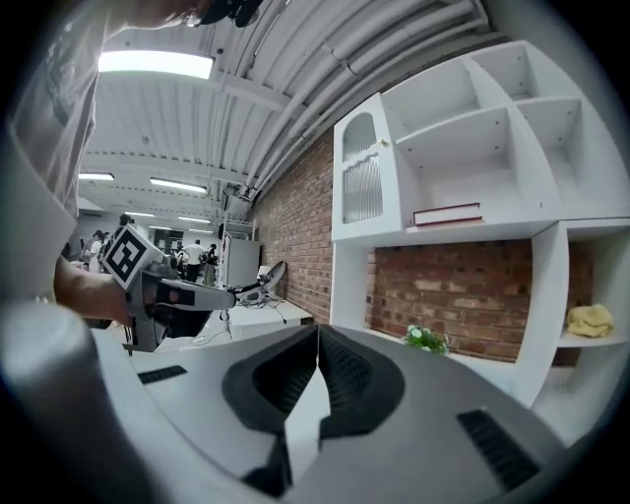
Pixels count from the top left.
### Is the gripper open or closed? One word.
Closed

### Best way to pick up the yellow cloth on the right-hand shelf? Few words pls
Pinch a raised fold and lift

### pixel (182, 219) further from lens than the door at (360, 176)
Yes.

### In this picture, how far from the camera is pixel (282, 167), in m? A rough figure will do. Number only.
2.0

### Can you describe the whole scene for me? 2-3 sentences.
A wrist or hand-held camera looks out over a gripper towards a white shelving unit against a brick wall, with a red book, a yellow cloth and a small green plant with white flowers on or near it. On the left, someone's arm is next to another device with a black and white square marker on it. Behind that is a large room with strip lights, exposed ceiling pipes and people in the background.

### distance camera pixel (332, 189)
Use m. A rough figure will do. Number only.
1.1

